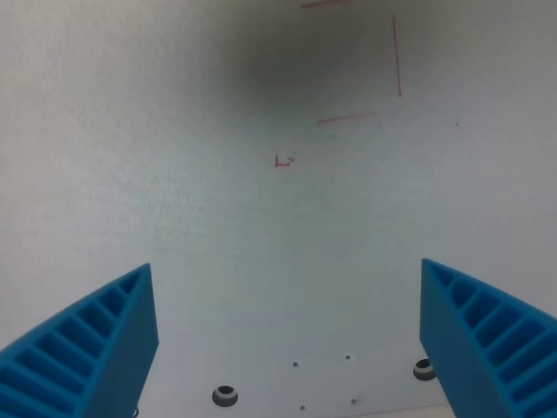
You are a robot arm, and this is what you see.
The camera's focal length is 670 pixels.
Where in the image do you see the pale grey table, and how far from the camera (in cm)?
<199, 234>, 32.6 centimetres
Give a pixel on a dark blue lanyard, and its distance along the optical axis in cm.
No dark blue lanyard in view, so I can't say.
